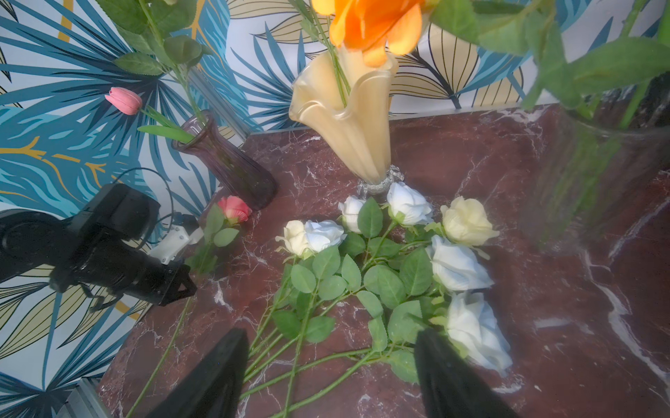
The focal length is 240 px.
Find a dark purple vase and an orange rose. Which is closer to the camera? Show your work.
Dark purple vase: pixel (247, 182), depth: about 53.4 cm
Orange rose: pixel (371, 22), depth: about 9.7 cm
Comparison: 9.7 < 53.4
Closer to the camera: orange rose
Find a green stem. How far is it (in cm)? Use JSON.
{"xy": [166, 353], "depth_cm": 47.6}
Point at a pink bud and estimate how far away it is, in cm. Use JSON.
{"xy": [122, 98], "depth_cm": 39.3}
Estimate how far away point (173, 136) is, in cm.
44.1
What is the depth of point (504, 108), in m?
0.440
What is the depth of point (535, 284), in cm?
29.2
